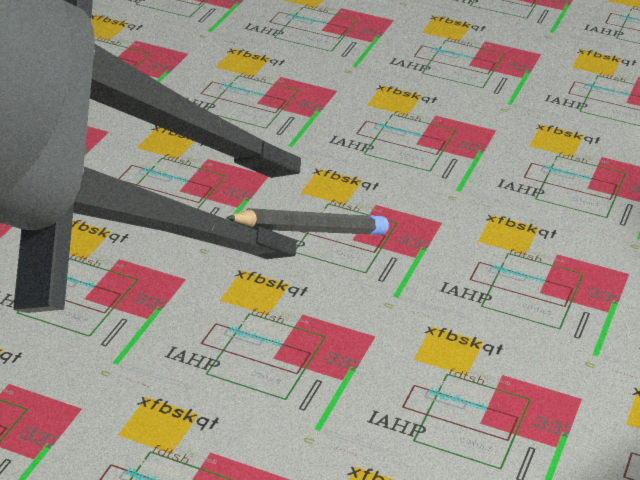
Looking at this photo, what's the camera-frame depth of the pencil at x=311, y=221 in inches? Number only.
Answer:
18.6
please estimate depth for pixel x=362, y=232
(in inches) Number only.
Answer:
19.8
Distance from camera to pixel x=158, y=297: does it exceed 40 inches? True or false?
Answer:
true
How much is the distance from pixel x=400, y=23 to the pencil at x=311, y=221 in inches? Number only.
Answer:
80.7
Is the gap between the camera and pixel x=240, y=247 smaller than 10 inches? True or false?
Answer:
false
